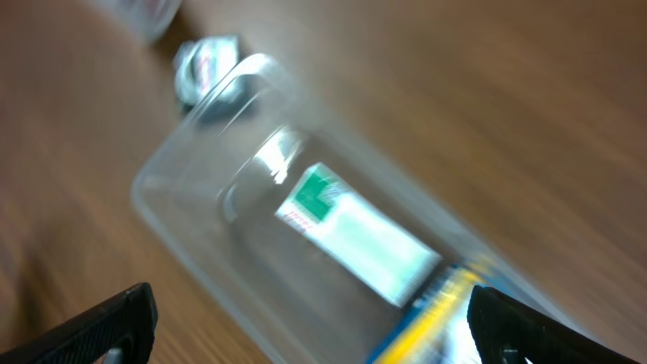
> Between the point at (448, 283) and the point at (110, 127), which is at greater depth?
the point at (110, 127)
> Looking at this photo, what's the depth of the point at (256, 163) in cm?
31.2 cm
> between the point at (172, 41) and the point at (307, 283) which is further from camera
the point at (172, 41)
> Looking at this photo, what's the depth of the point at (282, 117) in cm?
31.5 cm
